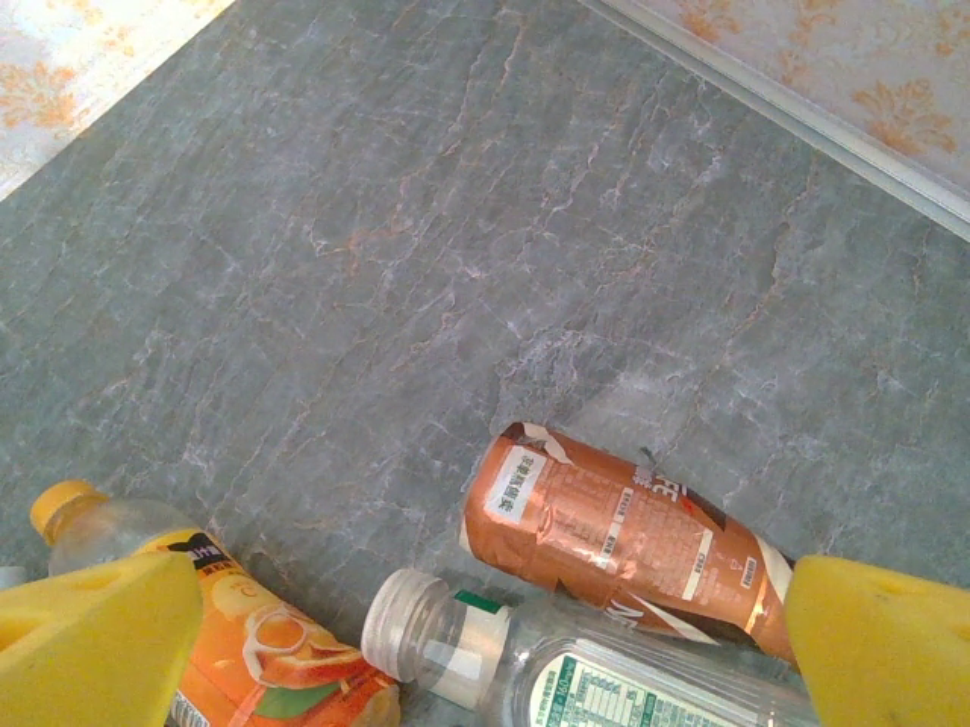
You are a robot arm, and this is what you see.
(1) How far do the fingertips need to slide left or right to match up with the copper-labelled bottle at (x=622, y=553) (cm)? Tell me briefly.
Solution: Estimate: 4.5 cm to the right.
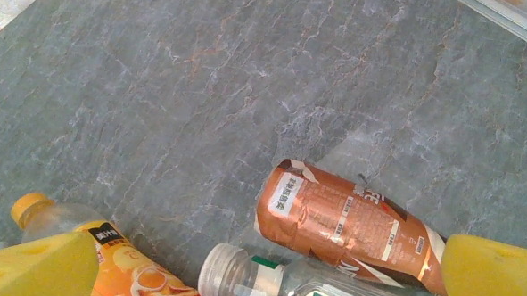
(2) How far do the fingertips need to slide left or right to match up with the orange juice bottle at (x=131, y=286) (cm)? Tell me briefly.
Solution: Estimate: 9.4 cm to the left.
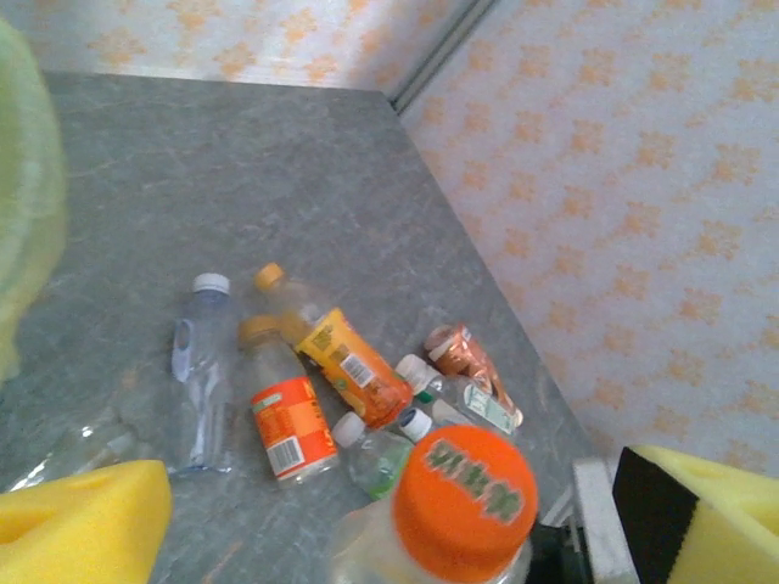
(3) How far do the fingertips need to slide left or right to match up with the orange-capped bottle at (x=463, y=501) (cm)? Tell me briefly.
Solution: Estimate: 1.6 cm to the right.
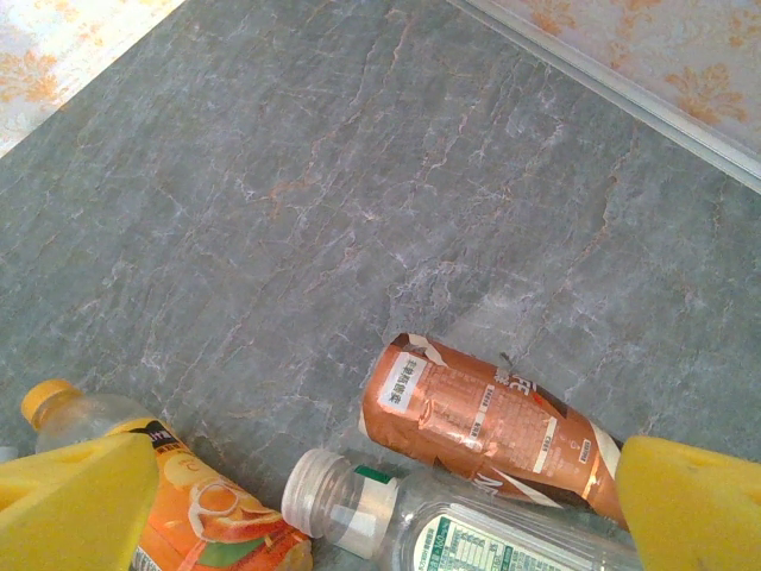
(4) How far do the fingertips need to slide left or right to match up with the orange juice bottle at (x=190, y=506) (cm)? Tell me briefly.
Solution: Estimate: 9.8 cm to the left.
